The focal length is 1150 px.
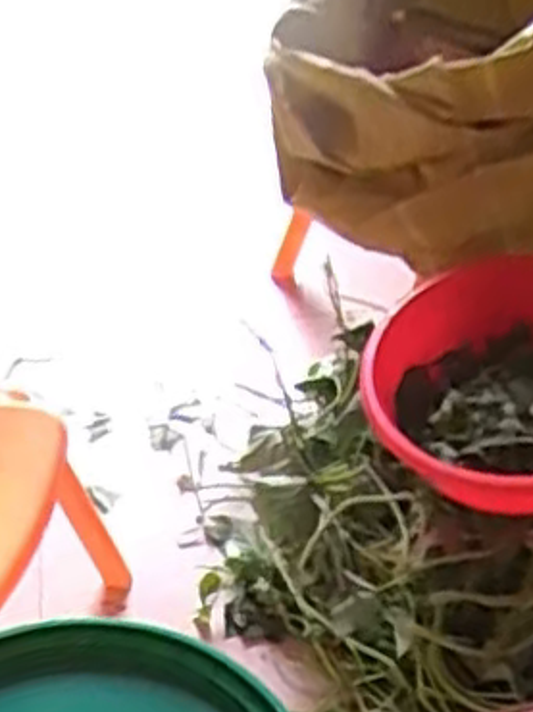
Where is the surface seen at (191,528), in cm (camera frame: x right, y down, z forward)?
(-8.9, 20.5, 135.2)

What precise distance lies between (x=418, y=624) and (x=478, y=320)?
0.347 meters

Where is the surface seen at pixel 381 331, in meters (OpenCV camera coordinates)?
(0.118, -0.022, 1.202)

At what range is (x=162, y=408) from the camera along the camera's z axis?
58.73 inches

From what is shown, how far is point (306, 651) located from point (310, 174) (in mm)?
567

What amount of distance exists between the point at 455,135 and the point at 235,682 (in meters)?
0.742

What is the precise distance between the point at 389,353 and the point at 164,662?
0.556 meters

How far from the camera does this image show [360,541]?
3.968 feet

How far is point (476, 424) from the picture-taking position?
115.6 centimetres

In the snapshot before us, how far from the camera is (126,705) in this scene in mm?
734

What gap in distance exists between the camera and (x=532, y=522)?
1094 mm

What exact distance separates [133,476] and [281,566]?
0.845 feet

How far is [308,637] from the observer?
1145 millimetres

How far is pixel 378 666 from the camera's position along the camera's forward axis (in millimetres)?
1122

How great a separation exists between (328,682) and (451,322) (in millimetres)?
403

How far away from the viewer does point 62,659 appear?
73.7 centimetres

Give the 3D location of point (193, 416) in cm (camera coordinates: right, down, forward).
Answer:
(-9.5, 8.0, 149.5)

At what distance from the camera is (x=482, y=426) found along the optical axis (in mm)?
1155
